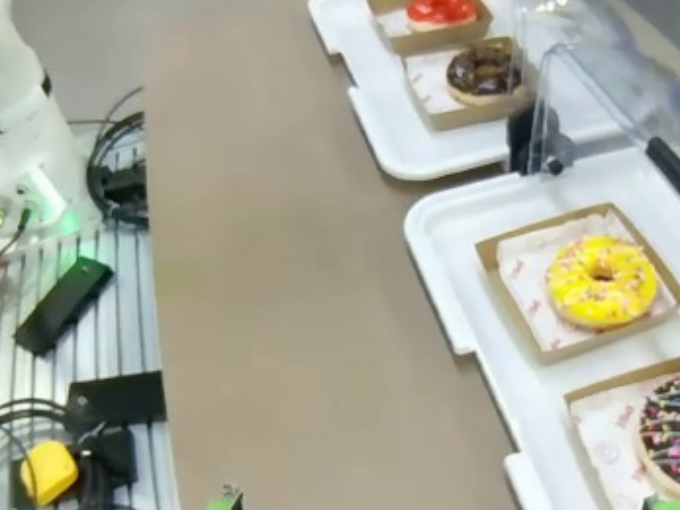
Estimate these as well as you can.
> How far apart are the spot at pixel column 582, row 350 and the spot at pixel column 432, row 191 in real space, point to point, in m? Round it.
0.24 m
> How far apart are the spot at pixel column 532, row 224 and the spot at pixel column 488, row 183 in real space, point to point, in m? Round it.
0.07 m
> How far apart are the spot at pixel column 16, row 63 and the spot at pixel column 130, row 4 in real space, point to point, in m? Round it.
2.62 m
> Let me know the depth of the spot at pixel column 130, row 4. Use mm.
3214 mm
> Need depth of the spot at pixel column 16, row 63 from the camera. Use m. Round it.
0.85 m
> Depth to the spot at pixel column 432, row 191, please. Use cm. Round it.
71 cm
